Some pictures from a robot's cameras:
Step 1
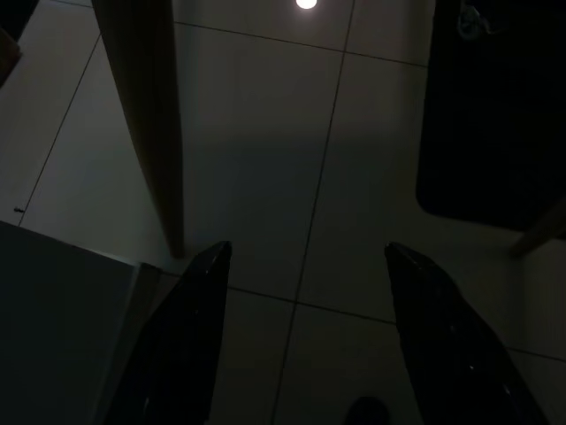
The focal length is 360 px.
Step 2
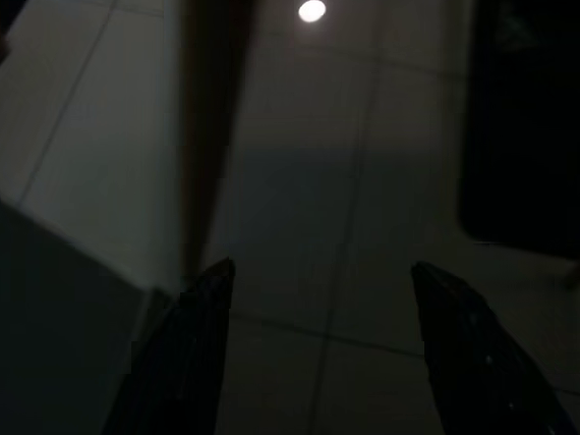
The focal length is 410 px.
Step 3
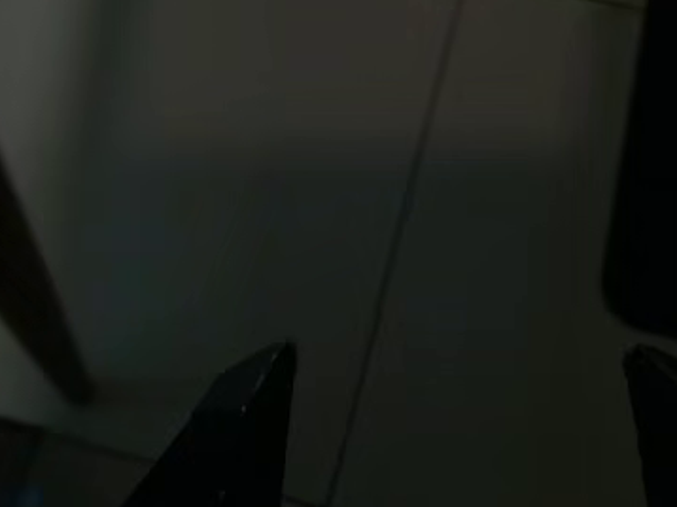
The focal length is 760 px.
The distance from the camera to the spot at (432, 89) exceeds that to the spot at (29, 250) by 302 mm.
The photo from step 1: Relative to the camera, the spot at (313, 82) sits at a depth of 824 mm.
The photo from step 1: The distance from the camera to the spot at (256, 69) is 832 mm.
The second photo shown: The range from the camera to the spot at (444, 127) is 840 mm.
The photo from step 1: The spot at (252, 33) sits 858 mm from the camera.
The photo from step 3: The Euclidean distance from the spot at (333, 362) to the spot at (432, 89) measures 309 mm.
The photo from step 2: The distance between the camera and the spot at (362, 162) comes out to 814 mm.
